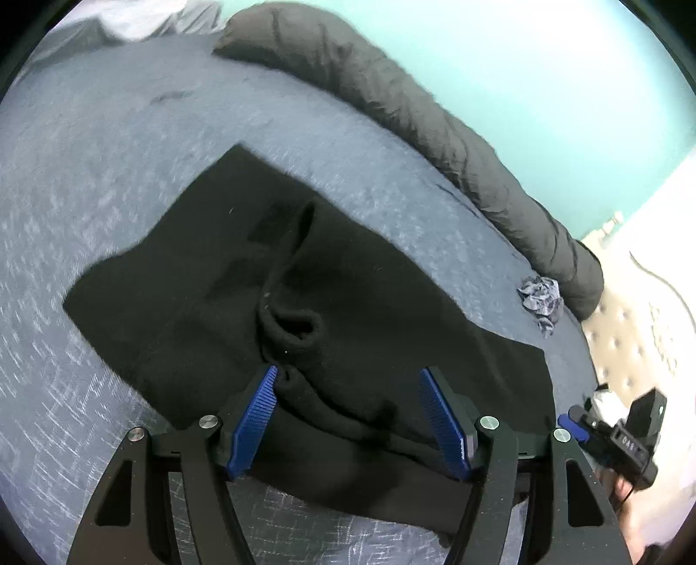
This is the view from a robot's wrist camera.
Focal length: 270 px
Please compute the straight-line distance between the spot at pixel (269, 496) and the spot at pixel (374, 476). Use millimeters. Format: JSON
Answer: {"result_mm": 68}
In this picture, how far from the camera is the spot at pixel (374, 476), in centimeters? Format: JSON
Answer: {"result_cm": 15.0}
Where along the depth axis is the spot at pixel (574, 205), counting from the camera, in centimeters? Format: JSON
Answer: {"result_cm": 83.2}
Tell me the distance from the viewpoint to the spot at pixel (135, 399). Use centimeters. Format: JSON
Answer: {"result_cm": 11.1}
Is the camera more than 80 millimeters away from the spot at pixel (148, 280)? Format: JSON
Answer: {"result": true}
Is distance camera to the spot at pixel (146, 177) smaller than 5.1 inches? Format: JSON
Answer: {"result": false}
